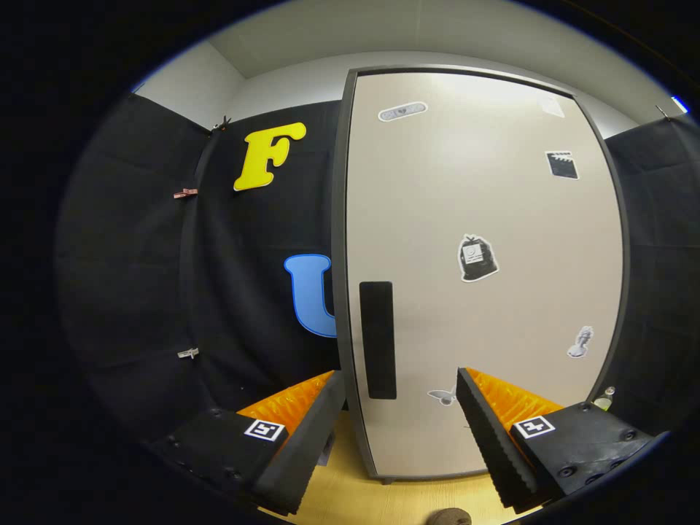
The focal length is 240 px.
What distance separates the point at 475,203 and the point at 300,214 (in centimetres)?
60.8

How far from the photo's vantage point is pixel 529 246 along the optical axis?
20.3 cm

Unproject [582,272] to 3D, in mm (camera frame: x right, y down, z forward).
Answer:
(269, 10, 181)

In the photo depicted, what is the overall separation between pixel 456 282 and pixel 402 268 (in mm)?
58

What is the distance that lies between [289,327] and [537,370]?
0.674 metres

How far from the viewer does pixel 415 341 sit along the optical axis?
233 mm

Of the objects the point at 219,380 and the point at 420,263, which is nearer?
the point at 420,263

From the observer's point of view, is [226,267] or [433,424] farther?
[226,267]

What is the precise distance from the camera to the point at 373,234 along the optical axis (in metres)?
0.245

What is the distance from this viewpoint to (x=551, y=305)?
0.193 meters

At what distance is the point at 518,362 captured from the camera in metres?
0.202

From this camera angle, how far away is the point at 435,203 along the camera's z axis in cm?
23.0

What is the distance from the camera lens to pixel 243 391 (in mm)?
709

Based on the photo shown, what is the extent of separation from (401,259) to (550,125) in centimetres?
30.9

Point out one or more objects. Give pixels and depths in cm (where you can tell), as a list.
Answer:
- lone shoe cabinet [484, 277]: 21.6 cm
- closed shoe cabinet door [484, 218]: 21.7 cm
- light wood-look floor [367, 500]
- dark vertical handle [377, 340]: 24.2 cm
- small bottle [605, 398]

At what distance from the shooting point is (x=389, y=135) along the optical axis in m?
0.242

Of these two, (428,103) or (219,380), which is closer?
(428,103)

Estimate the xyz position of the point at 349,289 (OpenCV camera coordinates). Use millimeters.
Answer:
(-1, 32, 249)
